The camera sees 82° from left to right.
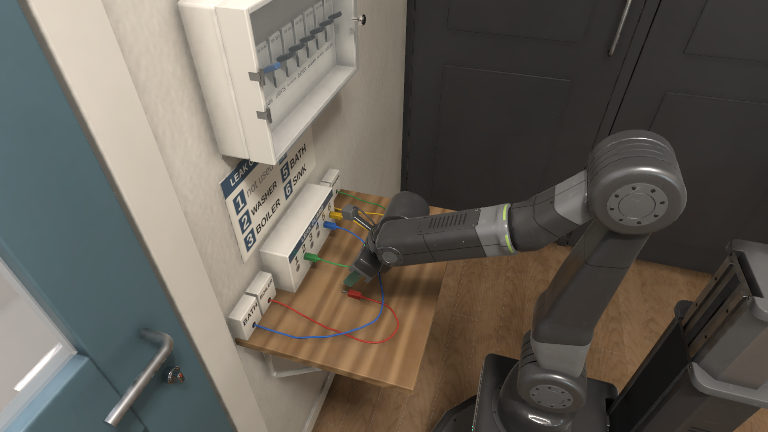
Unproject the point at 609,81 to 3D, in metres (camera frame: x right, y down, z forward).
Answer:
(0.858, -0.512, 1.689)

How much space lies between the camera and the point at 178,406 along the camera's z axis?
0.750 m

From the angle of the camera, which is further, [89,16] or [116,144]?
[116,144]

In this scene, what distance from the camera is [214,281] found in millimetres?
804

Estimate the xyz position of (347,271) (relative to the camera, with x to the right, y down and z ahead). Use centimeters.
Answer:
(-8.7, 13.2, 105.3)

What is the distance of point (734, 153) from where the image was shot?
1717 mm

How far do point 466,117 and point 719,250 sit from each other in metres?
1.292

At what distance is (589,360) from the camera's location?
1.767 meters

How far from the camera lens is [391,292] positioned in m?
1.006

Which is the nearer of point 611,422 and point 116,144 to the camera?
point 116,144

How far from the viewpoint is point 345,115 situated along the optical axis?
1.301 meters

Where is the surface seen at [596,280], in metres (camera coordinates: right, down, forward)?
(0.296, 0.090, 0.618)

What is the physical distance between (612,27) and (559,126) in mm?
416

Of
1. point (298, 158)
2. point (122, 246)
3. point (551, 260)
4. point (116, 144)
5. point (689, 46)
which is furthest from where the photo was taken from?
point (551, 260)

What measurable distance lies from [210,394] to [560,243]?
1.867 meters

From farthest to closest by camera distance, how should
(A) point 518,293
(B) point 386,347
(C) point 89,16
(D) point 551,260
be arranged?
(D) point 551,260
(A) point 518,293
(B) point 386,347
(C) point 89,16

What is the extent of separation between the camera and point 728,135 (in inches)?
66.21

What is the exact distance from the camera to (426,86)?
1.916 m

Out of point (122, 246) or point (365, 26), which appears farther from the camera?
point (365, 26)

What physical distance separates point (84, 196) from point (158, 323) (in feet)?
0.800

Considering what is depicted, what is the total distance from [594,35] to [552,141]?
0.451m

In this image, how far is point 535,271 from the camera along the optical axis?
83.52 inches

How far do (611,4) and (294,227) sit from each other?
1.351m
